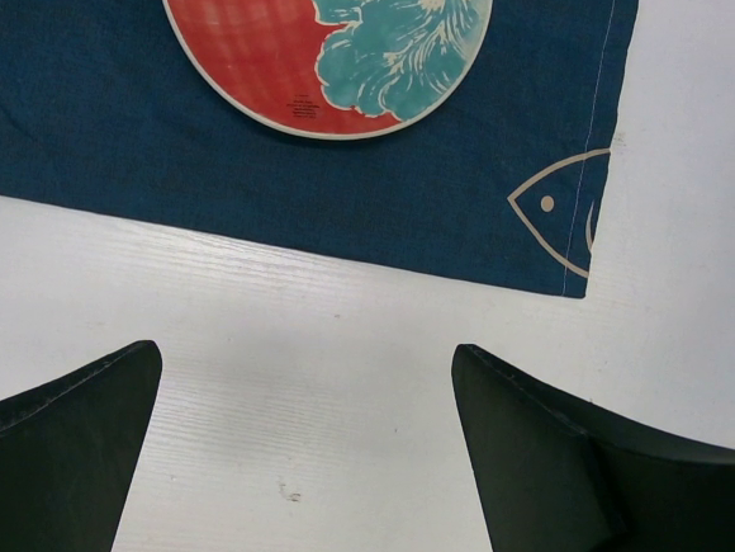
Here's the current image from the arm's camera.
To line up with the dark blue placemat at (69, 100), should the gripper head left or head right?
left
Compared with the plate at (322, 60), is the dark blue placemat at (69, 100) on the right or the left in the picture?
left
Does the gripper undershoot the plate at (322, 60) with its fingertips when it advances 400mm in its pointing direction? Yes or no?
no
